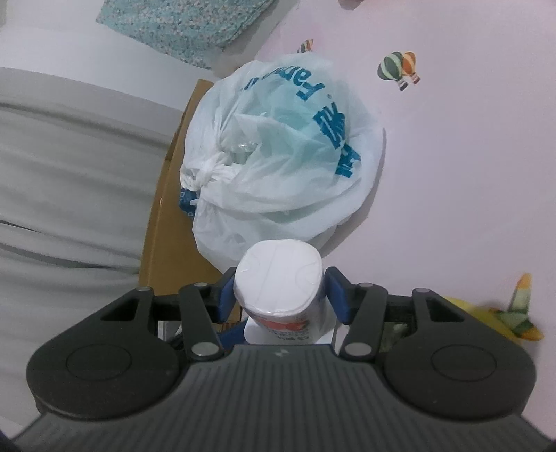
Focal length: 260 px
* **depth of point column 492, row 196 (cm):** 10.3
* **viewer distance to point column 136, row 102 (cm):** 156.9
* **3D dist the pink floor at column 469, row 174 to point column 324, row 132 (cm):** 9.3
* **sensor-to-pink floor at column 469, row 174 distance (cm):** 11.7
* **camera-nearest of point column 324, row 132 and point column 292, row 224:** point column 324, row 132
